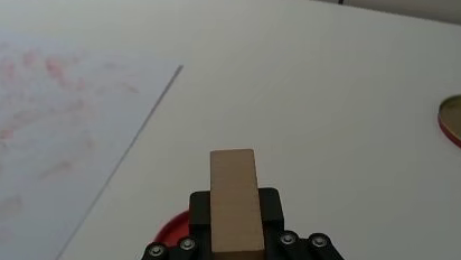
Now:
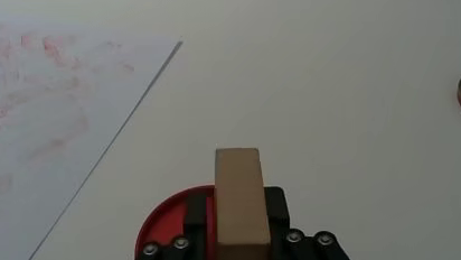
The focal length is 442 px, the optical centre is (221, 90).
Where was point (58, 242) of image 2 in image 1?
out of view
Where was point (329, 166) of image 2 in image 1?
[323, 187]
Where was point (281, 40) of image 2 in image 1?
[274, 64]
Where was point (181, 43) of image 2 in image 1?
[182, 67]
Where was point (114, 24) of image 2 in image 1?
[113, 45]
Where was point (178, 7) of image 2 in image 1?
[174, 29]
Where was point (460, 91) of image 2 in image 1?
[440, 115]
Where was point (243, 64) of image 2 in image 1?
[239, 87]
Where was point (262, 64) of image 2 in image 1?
[257, 87]
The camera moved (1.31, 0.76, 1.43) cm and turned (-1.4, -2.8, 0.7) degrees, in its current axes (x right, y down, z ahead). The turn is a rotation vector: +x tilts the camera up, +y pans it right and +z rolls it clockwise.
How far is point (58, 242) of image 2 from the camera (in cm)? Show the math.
Same point in image 1: out of view, so can't triangulate
Depth by eye ≈ 19.4 cm
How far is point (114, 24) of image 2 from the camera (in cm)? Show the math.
Same point in image 1: (113, 45)
Lens distortion: small
Without the rotation = (113, 45) rotated by (1.4, 2.8, -0.7) degrees = (135, 36)
Shift in x = 135 - 114 = 21 px
Pixels from centre = 135 - 221 = -86 px
Depth = (focal length · move right - pixels from centre · move ahead) / shift = (442 · 1.31 - (-86) · 1.43) / 21 = (579.02 - (-122.98)) / 21 = 702 / 21 = 33.4 cm
